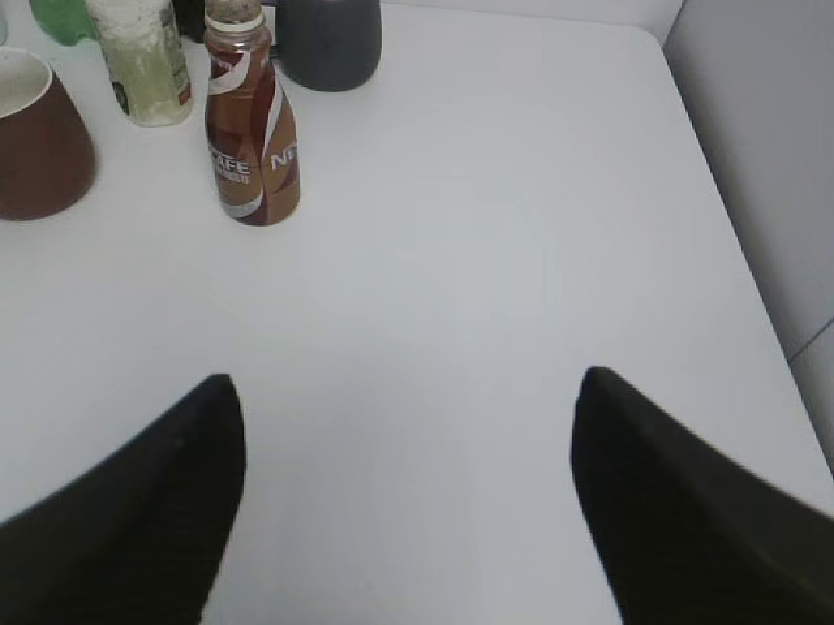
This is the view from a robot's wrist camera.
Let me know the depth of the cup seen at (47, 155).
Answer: around 40.0 cm
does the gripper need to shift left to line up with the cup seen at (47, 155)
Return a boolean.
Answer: true
